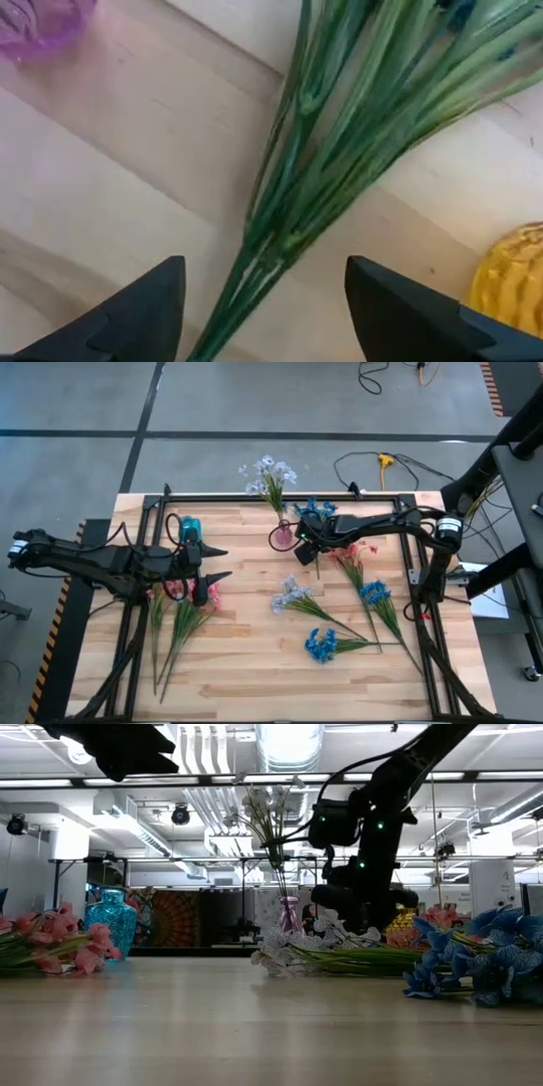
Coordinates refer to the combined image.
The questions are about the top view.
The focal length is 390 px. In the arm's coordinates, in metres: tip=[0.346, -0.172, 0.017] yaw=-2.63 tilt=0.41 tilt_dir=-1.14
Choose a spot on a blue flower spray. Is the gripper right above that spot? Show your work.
Blue flower spray: pixel (312, 202)
Where the gripper would land: (267, 267)
Gap right in the image ≈ 0.016 m
Gap up in the image ≈ 0.022 m
Image right, in the arm's axes = (cos(yaw), sin(yaw)) = (cos(-2.63), sin(-2.63)) = (-0.872, -0.490)
Image up, in the arm's axes = (-sin(yaw), cos(yaw)) = (0.490, -0.872)
Move = gap right * image right + gap up * image up = 0.016 * (-0.872, -0.490) + 0.022 * (0.490, -0.872) = (-0.003, -0.027) m
Target = tip + move = (0.346, -0.172) + (-0.003, -0.027) = (0.343, -0.199) m
Distance to move = sqrt((-0.003)^2 + (-0.027)^2) = 0.027 m
Lined up (within 0.02 m)? 0.027 >= 0.02, so no
